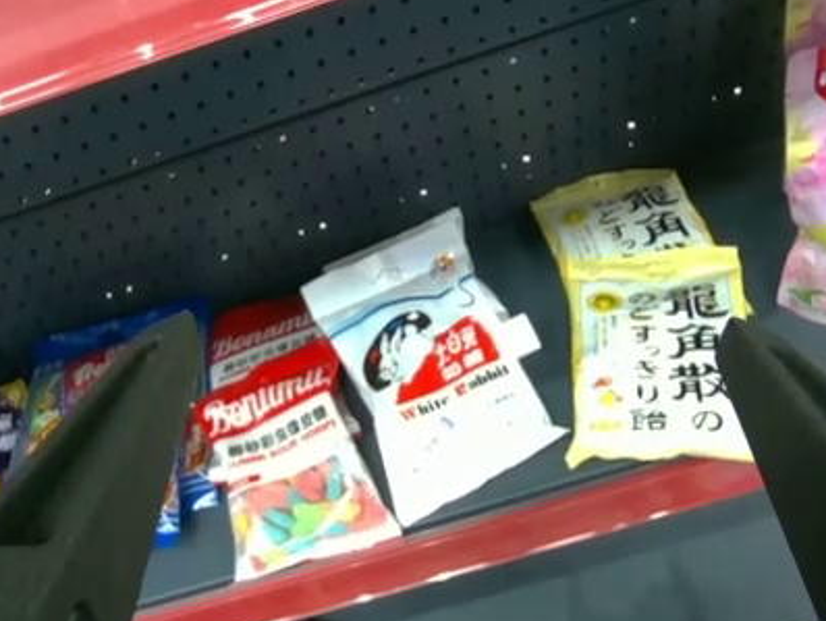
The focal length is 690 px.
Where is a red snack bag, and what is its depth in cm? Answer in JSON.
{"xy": [310, 514], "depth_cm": 49.9}
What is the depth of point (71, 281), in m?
0.609
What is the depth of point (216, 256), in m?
0.615
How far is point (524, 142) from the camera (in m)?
0.584
